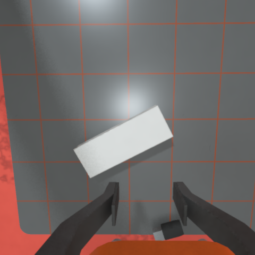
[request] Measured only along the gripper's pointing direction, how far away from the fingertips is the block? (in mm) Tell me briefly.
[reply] About 67 millimetres, forward only.
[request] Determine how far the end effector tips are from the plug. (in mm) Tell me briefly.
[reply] Roughly 131 millimetres.
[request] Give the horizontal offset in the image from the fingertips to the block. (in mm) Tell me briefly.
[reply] 23 millimetres left to line up with the block.
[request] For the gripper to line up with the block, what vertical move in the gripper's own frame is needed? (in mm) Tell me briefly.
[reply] Should be 27 millimetres up.
